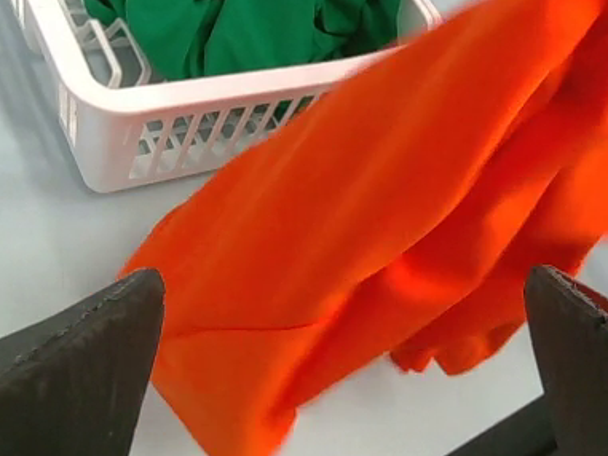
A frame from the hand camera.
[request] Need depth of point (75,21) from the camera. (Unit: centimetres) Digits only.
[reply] 54.6
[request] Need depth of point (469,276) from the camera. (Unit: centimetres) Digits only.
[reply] 23.5
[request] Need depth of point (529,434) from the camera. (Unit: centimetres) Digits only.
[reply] 51.1
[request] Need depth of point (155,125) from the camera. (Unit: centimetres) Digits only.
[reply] 41.6
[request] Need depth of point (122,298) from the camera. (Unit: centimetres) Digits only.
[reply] 12.6
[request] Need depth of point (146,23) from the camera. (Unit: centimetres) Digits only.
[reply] 46.6
